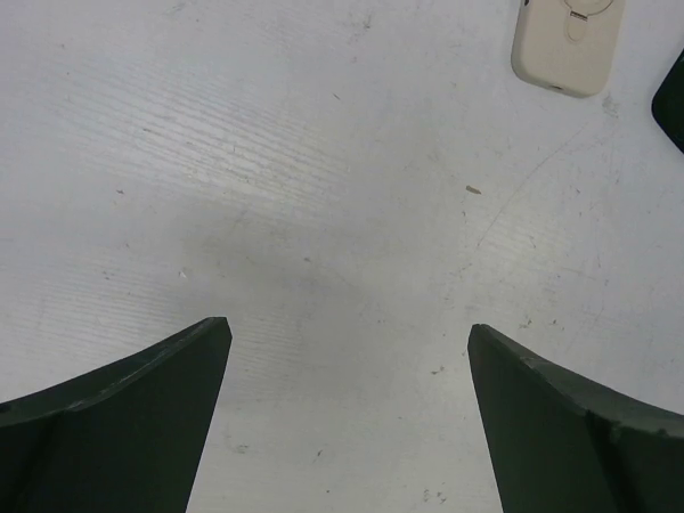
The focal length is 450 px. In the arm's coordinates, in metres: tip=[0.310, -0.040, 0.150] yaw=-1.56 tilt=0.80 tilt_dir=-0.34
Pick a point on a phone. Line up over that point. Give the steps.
Phone: at (566, 39)
Going straight down, the gripper lands at: (285, 275)
Error right in the picture ≈ 0.188 m
Error up in the picture ≈ 0.155 m
Picture right, in the arm's axes = (cos(yaw), sin(yaw)) = (cos(-1.56), sin(-1.56)) = (0.011, -1.000)
Picture up, in the arm's axes = (-sin(yaw), cos(yaw)) = (1.000, 0.011)
Move = error right · picture right + error up · picture up = 0.188 · (0.011, -1.000) + 0.155 · (1.000, 0.011) = (0.157, -0.186) m
Goal = tip + move = (0.310, -0.040) + (0.157, -0.186) = (0.467, -0.226) m
Distance to move = √(0.157² + (-0.186)²) = 0.243 m
Lined up before the move (within 0.02 m)? 0.243 ≥ 0.02, so no
